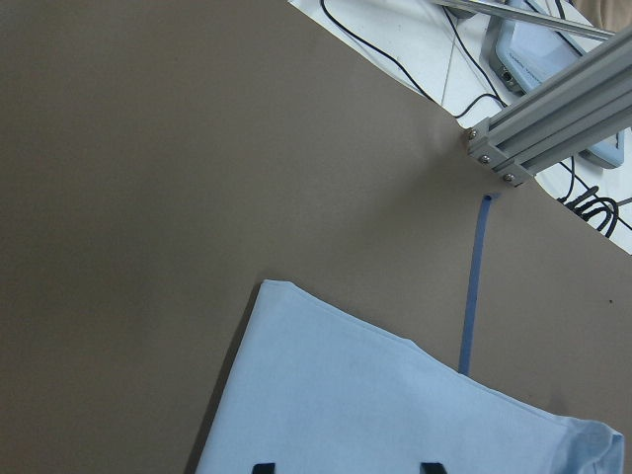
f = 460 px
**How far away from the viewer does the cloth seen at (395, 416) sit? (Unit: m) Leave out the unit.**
0.296

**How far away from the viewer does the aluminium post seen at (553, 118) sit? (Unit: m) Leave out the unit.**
0.365

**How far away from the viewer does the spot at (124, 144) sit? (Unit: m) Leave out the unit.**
0.266

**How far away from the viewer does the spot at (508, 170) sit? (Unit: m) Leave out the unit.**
0.421

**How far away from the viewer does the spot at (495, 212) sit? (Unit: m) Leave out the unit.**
0.418

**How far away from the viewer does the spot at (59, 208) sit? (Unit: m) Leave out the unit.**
0.237

